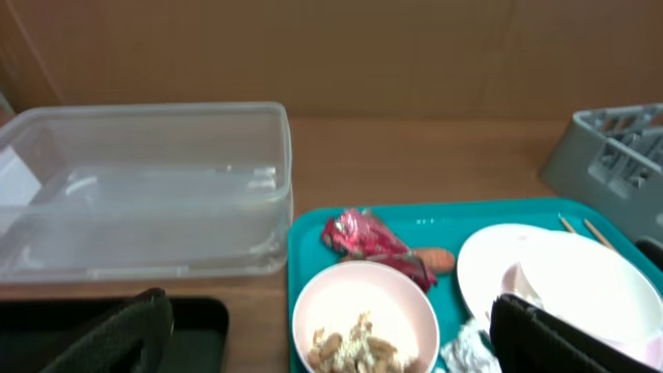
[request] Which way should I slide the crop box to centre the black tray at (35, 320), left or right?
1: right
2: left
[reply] 2
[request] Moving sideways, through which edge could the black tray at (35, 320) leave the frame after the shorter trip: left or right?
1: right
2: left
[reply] 2
